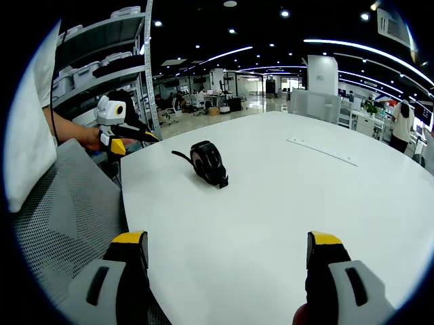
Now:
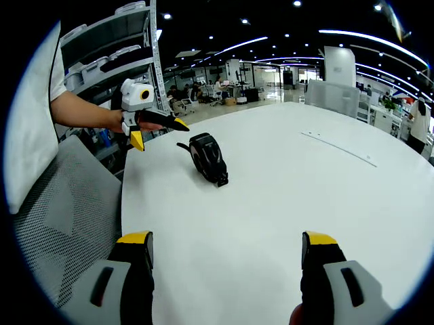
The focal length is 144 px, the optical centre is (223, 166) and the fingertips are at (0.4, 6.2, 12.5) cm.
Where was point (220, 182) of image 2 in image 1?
[221, 184]
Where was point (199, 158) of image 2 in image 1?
[202, 163]
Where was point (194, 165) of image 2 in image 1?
[194, 170]
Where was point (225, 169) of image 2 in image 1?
[224, 173]
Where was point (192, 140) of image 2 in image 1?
[195, 147]
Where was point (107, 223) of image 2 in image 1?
[111, 227]
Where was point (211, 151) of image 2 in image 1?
[213, 156]
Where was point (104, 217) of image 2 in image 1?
[107, 220]
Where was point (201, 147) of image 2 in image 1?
[204, 153]
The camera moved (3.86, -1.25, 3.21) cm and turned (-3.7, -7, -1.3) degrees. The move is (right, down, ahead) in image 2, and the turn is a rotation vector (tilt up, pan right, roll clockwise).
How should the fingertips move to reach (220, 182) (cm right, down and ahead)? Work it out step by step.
In image 1: (221, 184)
Lens distortion: small
Without the rotation = (221, 184) rotated by (3.7, 7, 1.3) degrees = (238, 175)
Disparity in x = 238 − 220 = 18 px
Pixels from centre = 238 − 223 = 15 px
Depth = (focal length × move right − pixels from centre × move ahead) / disparity = (144 × 3.86 − 15 × 3.21) / 18 = (555.84 − 48.15) / 18 = 507.69 / 18 = 28.2 cm
Right of the camera ≈ -0.6 cm
Down from the camera ≈ 3.3 cm
Offset = (right, down, depth) − fingertips = (-0.6, 3.3, 28.2) − (0.4, 6.2, 12.5) = (-1.0, -2.9, 15.7) cm
Between the fingers? no
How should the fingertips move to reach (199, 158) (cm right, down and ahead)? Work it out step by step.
In image 1: (202, 163)
Lens distortion: small
Without the rotation = (202, 163) rotated by (3.7, 7, 1.3) degrees = (220, 153)
Disparity in x = 220 − 199 = 21 px
Pixels from centre = 220 − 223 = -3 px
Depth = (focal length × move right − pixels from centre × move ahead) / disparity = (144 × 3.86 − (-3) × 3.21) / 21 = (555.84 − (-9.63)) / 21 = 565.47 / 21 = 26.9 cm
Right of the camera = (x − centre x) × depth / focal length = (199 − 223) × 26.9 / 144 = -4.5 cm
Down from the camera = (y − centre y) × depth / focal length = (158 − 166) × 26.9 / 144 = -1.5 cm
Offset = (right, down, depth) − fingertips = (-4.5, -1.5, 26.9) − (0.4, 6.2, 12.5) = (-4.9, -7.7, 14.4) cm
Between the fingers? no
